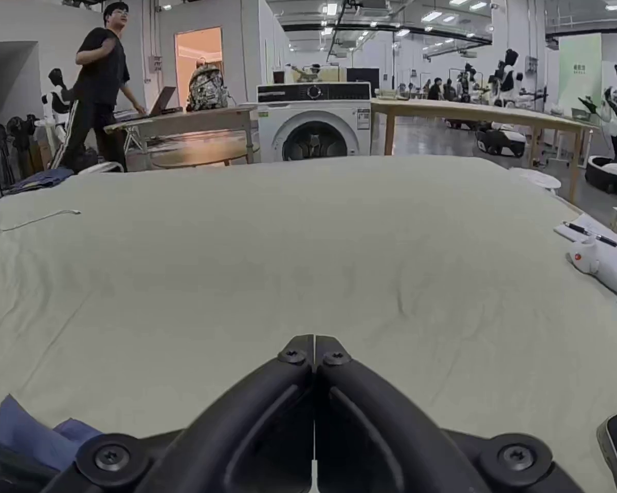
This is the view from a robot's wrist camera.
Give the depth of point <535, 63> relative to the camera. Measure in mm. 4074
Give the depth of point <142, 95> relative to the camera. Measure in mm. 4916
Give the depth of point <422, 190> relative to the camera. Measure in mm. 692
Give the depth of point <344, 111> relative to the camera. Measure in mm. 1371
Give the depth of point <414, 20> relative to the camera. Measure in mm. 6158
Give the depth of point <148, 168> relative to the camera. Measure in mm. 1816
